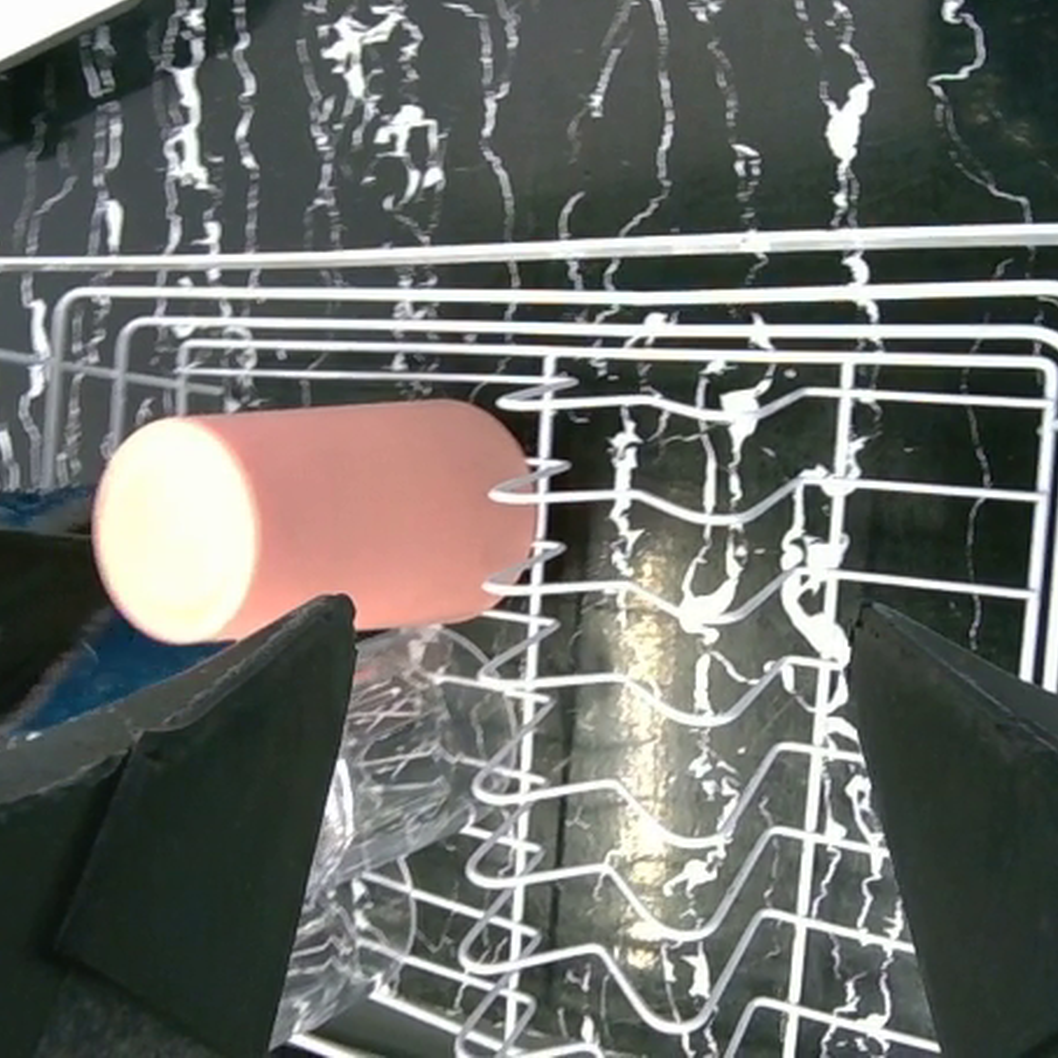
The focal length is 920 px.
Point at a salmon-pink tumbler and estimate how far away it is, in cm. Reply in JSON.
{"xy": [246, 514], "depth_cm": 23.1}
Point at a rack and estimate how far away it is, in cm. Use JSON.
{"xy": [790, 386], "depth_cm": 33.3}
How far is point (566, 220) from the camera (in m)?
0.368
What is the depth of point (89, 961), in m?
0.076
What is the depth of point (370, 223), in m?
0.406
